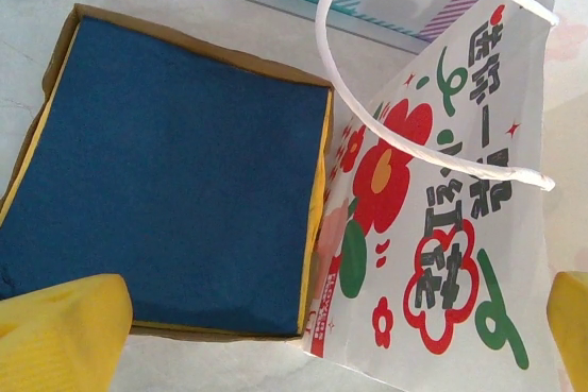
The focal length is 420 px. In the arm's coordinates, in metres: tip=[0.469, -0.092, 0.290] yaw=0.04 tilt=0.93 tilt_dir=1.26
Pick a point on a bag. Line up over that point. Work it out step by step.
Bag: at (436, 270)
Spot straight below the gripper: (197, 308)
Error right in the picture ≈ 0.072 m
Error up in the picture ≈ 0.012 m
Picture right, in the arm's axes = (cos(yaw), sin(yaw)) = (cos(0.04), sin(0.04)) = (0.999, 0.040)
Picture up, in the arm's axes = (-sin(yaw), cos(yaw)) = (-0.040, 0.999)
Move = error right * picture right + error up * picture up = 0.072 * (0.999, 0.040) + 0.012 * (-0.040, 0.999) = (0.071, 0.015) m
Goal = tip + move = (0.469, -0.092) + (0.071, 0.015) = (0.540, -0.077) m
Length of the move = sqrt(0.071^2 + 0.015^2) = 0.073 m
Lined up to begin with (within 0.02 m)? 0.073 >= 0.02, so no
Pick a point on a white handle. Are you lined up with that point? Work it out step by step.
White handle: at (485, 171)
Spot straight below the gripper: (197, 308)
Error right in the picture ≈ 0.065 m
Error up in the picture ≈ 0.041 m
Picture right, in the arm's axes = (cos(yaw), sin(yaw)) = (cos(0.04), sin(0.04)) = (0.999, 0.040)
Picture up, in the arm's axes = (-sin(yaw), cos(yaw)) = (-0.040, 0.999)
Move = error right * picture right + error up * picture up = 0.065 * (0.999, 0.040) + 0.041 * (-0.040, 0.999) = (0.063, 0.044) m
Goal = tip + move = (0.469, -0.092) + (0.063, 0.044) = (0.532, -0.048) m
Length of the move = sqrt(0.063^2 + 0.044^2) = 0.077 m
Lined up (within 0.02 m)? 0.077 >= 0.02, so no
